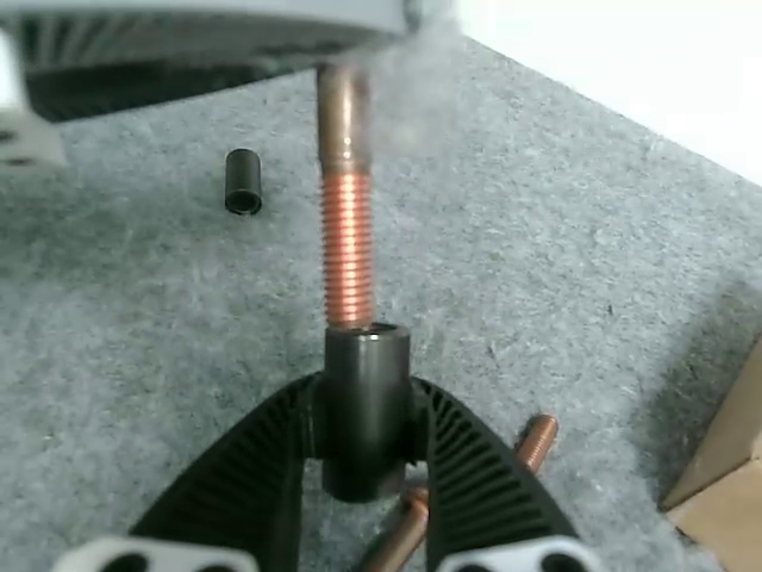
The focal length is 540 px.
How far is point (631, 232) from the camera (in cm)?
32.0
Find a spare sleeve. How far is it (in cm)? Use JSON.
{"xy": [244, 181], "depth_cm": 26.4}
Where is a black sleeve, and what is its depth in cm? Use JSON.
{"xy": [367, 393], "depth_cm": 11.3}
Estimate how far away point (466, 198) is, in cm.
31.1
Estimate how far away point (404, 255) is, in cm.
27.1
